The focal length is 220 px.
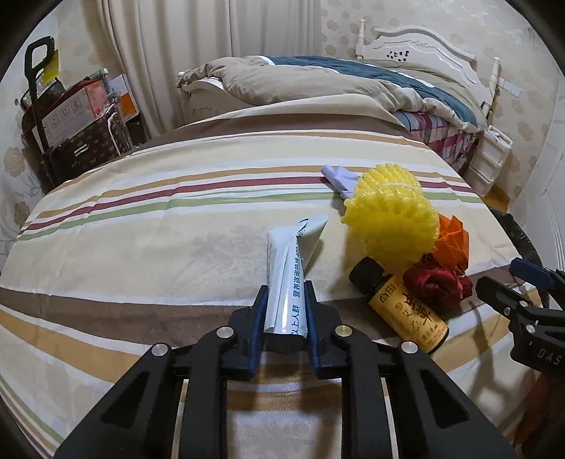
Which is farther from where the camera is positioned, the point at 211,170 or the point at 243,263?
the point at 211,170

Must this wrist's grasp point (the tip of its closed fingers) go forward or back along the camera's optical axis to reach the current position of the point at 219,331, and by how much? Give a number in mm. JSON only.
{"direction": "back", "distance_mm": 54}

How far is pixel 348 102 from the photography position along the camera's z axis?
275 mm

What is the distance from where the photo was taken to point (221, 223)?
6.56 inches

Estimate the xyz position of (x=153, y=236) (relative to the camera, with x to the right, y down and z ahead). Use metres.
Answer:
(-0.110, -0.001, 0.159)

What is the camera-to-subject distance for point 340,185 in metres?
0.177

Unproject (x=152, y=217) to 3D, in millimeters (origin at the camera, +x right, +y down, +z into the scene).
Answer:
(-121, -18, 173)

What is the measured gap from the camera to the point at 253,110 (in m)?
0.276

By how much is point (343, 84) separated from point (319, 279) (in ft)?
1.382

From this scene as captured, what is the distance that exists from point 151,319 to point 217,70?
946 mm

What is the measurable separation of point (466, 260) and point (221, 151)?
0.894 ft

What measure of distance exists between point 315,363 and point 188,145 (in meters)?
0.290

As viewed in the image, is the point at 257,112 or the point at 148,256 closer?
the point at 148,256

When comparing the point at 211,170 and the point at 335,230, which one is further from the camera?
the point at 211,170

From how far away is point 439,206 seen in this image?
180 mm

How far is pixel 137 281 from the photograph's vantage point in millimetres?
132

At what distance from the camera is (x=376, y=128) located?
284mm

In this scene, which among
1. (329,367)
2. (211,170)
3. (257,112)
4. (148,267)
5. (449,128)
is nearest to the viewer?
(329,367)

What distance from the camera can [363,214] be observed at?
103 mm

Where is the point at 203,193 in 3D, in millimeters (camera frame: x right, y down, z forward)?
(-75, -41, 192)

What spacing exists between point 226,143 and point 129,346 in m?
0.247

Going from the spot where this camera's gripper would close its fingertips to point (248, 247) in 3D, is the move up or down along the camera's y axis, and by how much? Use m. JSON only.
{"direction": "up", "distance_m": 0.028}

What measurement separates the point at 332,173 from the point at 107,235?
0.226 metres

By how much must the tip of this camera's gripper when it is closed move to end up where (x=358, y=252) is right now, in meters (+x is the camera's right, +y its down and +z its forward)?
(0.053, -0.024, 0.018)

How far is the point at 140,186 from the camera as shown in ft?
0.680

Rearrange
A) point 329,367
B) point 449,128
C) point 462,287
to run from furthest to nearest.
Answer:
point 449,128 > point 462,287 > point 329,367

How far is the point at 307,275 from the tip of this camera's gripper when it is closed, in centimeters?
1.9
